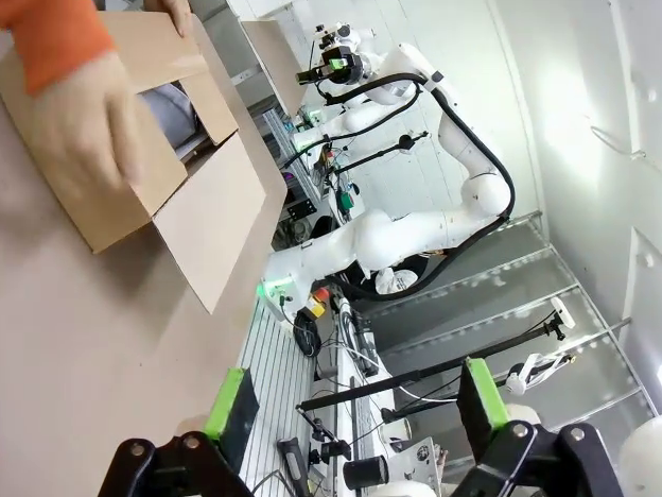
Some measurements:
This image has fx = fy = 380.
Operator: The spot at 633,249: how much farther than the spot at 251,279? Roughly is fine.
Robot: Roughly 1.4 m farther from the camera.
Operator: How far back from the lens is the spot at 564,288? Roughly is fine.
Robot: The spot at 564,288 sits about 3.0 m away.
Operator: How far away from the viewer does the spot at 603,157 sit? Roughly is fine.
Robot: Roughly 2.2 m from the viewpoint.
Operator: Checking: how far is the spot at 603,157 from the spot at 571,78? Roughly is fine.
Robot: 0.6 m
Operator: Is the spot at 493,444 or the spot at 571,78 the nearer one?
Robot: That would be the spot at 493,444.
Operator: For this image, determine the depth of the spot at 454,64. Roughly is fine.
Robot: Approximately 2.9 m.
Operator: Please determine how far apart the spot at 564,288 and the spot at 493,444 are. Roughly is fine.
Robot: Best guess: 3.6 m.
